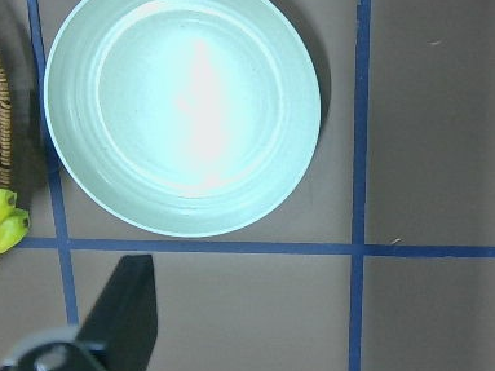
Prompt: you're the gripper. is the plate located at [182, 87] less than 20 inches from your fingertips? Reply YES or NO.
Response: YES

